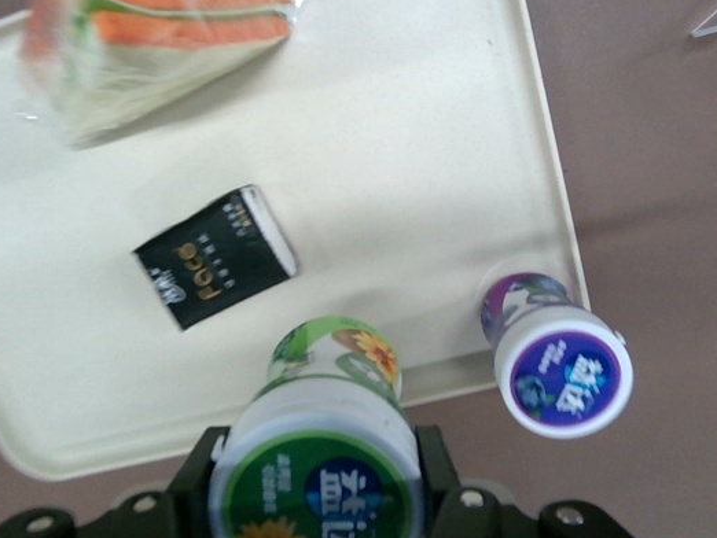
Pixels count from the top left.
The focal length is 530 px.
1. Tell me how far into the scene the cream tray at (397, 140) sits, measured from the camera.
About 0.283m
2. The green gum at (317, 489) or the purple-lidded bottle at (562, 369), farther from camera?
The purple-lidded bottle
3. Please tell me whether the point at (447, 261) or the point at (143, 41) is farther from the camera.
The point at (447, 261)
